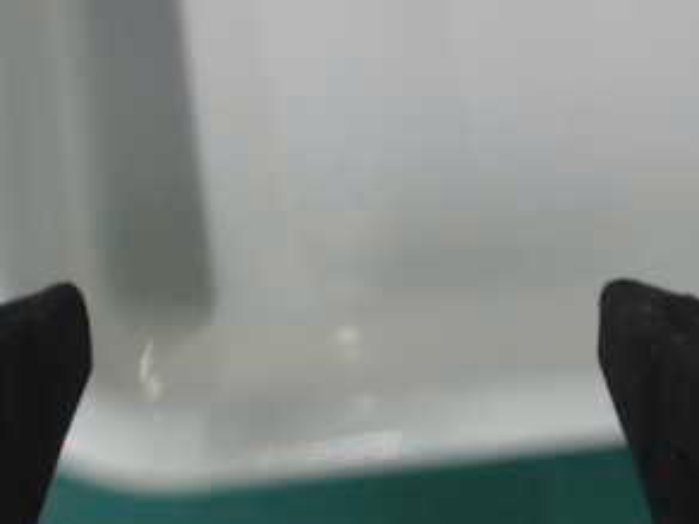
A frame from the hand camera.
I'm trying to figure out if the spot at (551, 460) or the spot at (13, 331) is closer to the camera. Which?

spot at (13, 331)

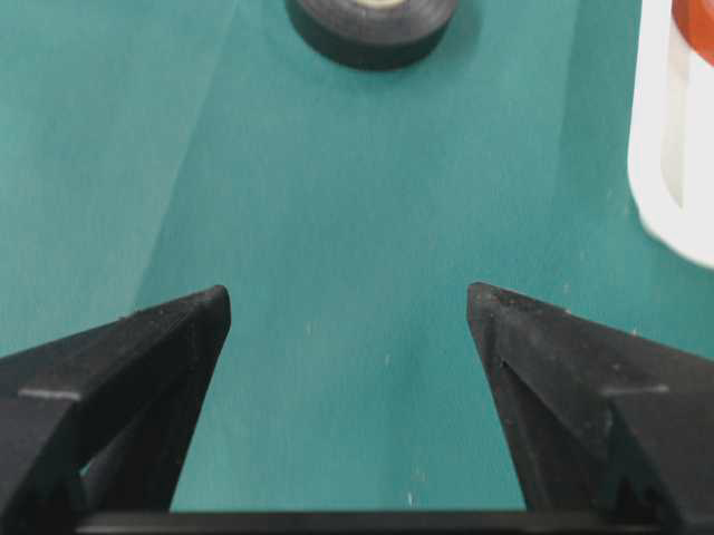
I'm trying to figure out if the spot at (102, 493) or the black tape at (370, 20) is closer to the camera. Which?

spot at (102, 493)

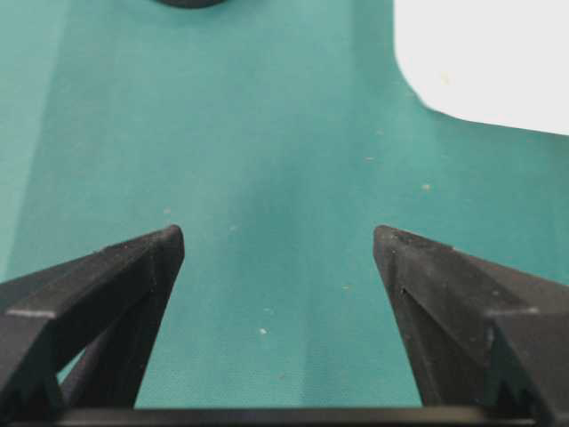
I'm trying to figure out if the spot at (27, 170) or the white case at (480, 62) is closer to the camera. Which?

spot at (27, 170)

